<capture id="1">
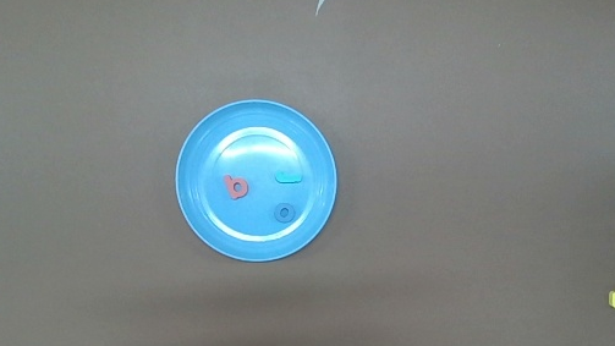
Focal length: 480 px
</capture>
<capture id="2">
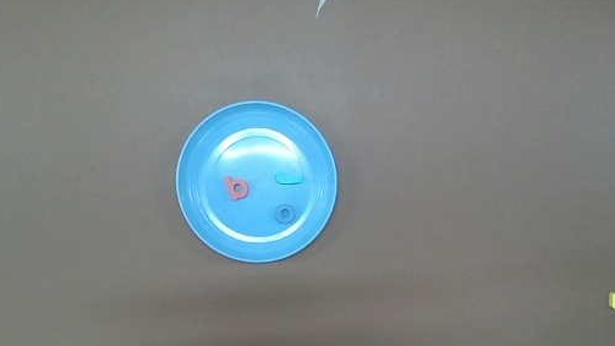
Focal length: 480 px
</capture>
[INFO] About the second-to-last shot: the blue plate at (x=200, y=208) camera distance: 59.3cm
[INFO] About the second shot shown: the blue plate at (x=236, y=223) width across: 19.9cm
